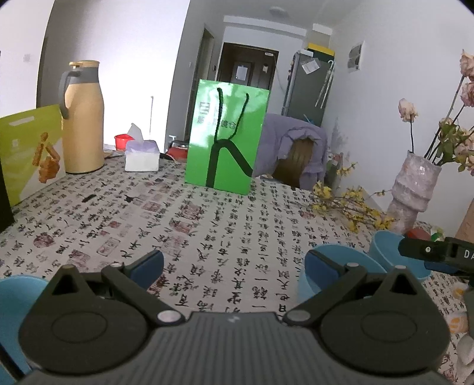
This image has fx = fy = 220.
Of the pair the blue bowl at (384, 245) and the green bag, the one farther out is the green bag.
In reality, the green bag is 176 mm wide.
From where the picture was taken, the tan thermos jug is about 452 mm away.
